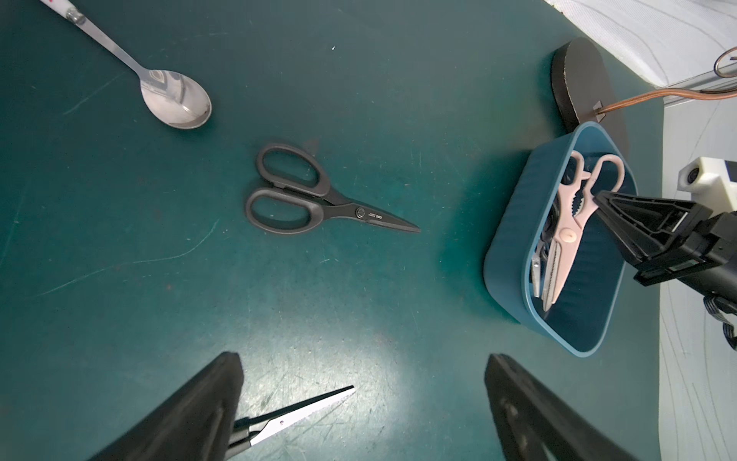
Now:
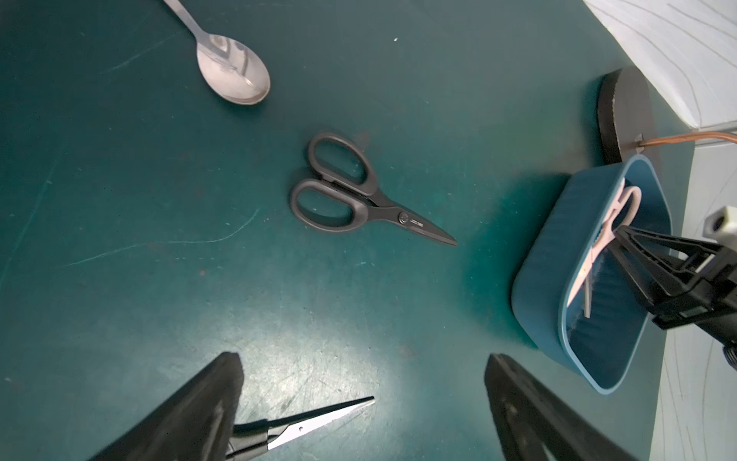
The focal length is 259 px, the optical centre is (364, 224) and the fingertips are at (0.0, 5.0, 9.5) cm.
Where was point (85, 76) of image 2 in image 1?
[40, 124]
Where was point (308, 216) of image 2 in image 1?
[265, 223]
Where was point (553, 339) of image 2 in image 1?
[524, 310]
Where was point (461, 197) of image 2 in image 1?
[419, 186]
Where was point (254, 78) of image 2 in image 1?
[192, 104]
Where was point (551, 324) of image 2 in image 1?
[519, 296]
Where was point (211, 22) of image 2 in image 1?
[152, 59]
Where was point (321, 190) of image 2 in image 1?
[275, 197]
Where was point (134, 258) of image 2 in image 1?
[103, 281]
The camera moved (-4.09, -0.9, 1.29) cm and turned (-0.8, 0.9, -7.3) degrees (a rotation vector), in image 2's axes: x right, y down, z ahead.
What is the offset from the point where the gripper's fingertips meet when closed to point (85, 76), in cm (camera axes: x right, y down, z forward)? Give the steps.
In image 1: (40, 124)
Lens distortion: small
Without the rotation = (40, 124) rotated by (0.8, -0.9, 7.3) degrees = (43, 76)
Parallax in x = 43 − 85 = -42 px
Pixels from centre = 43 − 364 = -321 px
Depth = (focal length × move right − pixels from centre × move ahead) / parallax = (259 × (-4.09) − (-321) × 1.29) / (-42) = (-1059.31 − (-414.09)) / (-42) = -645.22 / (-42) = 15.4 cm
Right of the camera ≈ -16.7 cm
Down from the camera ≈ -8.3 cm
Offset = (right, down, depth) − fingertips = (-16.7, -8.3, 15.4) − (0.0, 5.0, 9.5) = (-16.7, -13.3, 5.9) cm
Between the fingers? no
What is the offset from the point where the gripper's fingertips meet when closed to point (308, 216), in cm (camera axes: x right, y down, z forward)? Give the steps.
In image 1: (265, 223)
Lens distortion: small
Without the rotation = (265, 223) rotated by (0.8, -0.9, 7.3) degrees = (261, 206)
Parallax in x = 261 − 308 = -47 px
Pixels from centre = 261 − 364 = -103 px
Depth = (focal length × move right − pixels from centre × move ahead) / parallax = (259 × (-4.09) − (-103) × 1.29) / (-47) = (-1059.31 − (-132.87)) / (-47) = -926.44 / (-47) = 19.7 cm
Right of the camera = (x − centre x) × depth / focal length = (308 − 364) × 19.7 / 259 = -4.3 cm
Down from the camera = (y − centre y) × depth / focal length = (216 − 224) × 19.7 / 259 = -0.6 cm
Offset = (right, down, depth) − fingertips = (-4.3, -0.6, 19.7) − (0.0, 5.0, 9.5) = (-4.3, -5.6, 10.2) cm
Between the fingers? no
